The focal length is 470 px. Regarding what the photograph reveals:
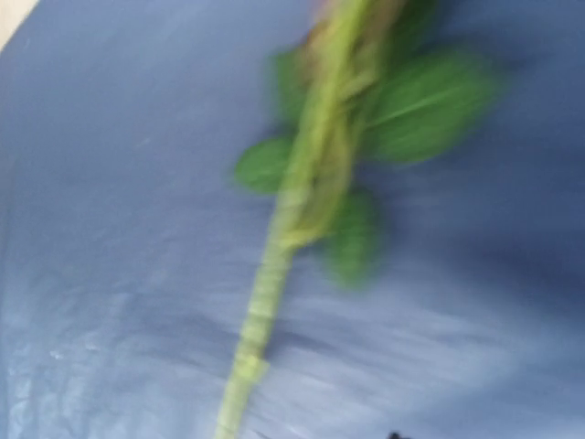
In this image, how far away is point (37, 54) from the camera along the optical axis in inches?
9.03

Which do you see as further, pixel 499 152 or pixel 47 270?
pixel 47 270

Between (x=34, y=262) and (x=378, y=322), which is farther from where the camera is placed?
(x=34, y=262)

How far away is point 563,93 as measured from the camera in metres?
0.123

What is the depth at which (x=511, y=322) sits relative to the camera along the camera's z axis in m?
0.131

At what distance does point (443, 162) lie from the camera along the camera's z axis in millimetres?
139

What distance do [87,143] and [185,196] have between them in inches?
2.58

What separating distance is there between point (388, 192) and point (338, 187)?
1.6 cm

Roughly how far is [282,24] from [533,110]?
0.091 m

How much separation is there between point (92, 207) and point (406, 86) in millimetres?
149

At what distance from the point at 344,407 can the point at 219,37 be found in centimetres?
14.5

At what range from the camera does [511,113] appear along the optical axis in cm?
13.0

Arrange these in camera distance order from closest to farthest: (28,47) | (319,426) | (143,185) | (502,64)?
(502,64)
(319,426)
(143,185)
(28,47)

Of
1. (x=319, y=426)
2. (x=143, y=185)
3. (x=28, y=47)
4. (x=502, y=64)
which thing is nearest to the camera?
(x=502, y=64)

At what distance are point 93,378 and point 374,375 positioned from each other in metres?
0.137

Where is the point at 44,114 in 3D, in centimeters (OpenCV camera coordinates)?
(-12.7, -5.5, 22.4)

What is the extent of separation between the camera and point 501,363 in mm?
133

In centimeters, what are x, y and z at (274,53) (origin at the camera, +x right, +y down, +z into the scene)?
(-0.5, -6.0, 16.2)

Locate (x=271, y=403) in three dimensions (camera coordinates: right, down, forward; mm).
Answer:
(-6, 68, 167)

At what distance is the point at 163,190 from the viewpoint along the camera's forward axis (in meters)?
0.187

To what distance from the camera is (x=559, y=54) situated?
0.122 meters

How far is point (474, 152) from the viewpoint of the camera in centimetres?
13.5

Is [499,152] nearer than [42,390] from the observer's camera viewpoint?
Yes
